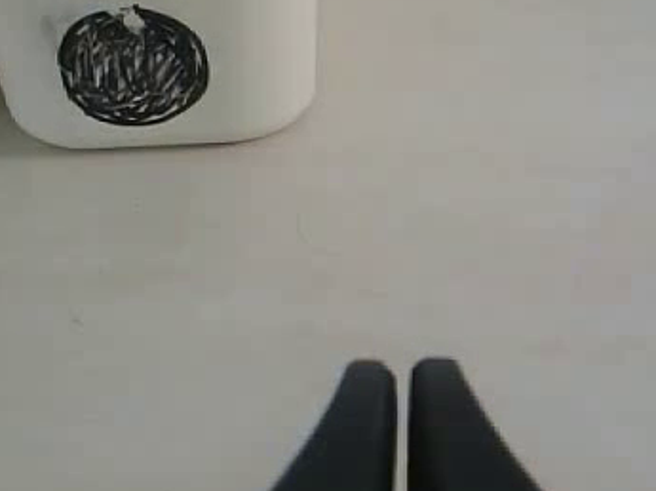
the surface at 575,316 depth ... 38 centimeters
closer to viewer the surface at 130,292 vs the surface at 343,65 ... the surface at 130,292
farthest of the surface at 308,387 and the surface at 291,238 ... the surface at 291,238
measured depth of the surface at 485,343 ... 37 centimeters
straight-line distance the surface at 130,292 to the surface at 308,387 ... 9 centimeters
the surface at 149,295 range from camera ... 40 centimeters
